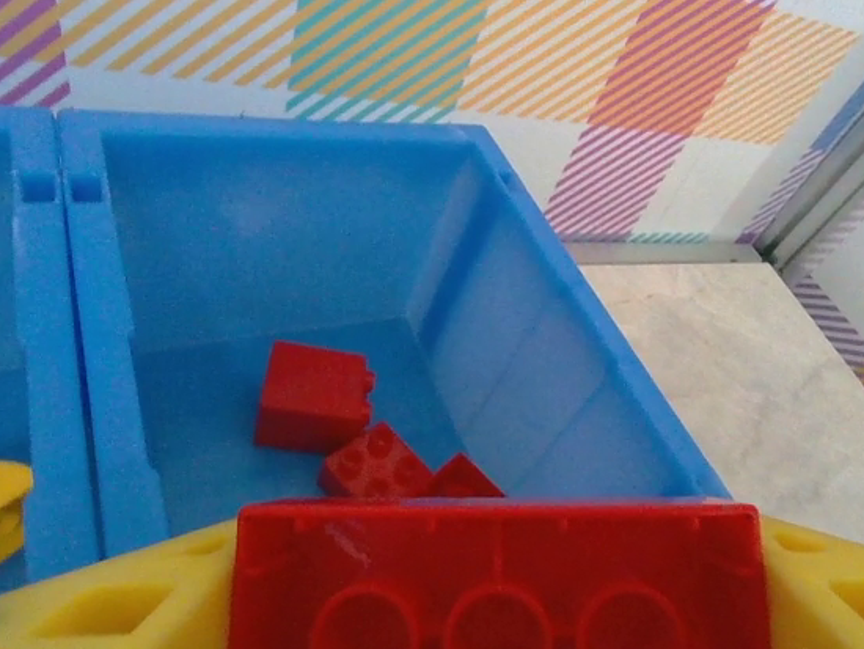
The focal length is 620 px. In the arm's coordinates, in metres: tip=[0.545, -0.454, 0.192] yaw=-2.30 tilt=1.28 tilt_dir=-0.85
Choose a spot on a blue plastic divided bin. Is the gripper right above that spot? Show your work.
Blue plastic divided bin: pixel (398, 244)
Going straight down, the gripper lands at: (413, 646)
Error right in the image ≈ -0.010 m
Error up in the image ≈ 0.176 m
Image right, in the arm's axes = (cos(yaw), sin(yaw)) = (cos(-2.30), sin(-2.30)) = (-0.666, -0.746)
Image up, in the arm's axes = (-sin(yaw), cos(yaw)) = (0.746, -0.666)
Move = error right × image right + error up × image up = -0.010 × (-0.666, -0.746) + 0.176 × (0.746, -0.666) = (0.138, -0.110) m
Target = tip + move = (0.545, -0.454) + (0.138, -0.110) = (0.683, -0.564) m
Distance to move = √(0.138² + (-0.110)²) = 0.176 m
Lined up (within 0.02 m)? 0.176 ≥ 0.02, so no
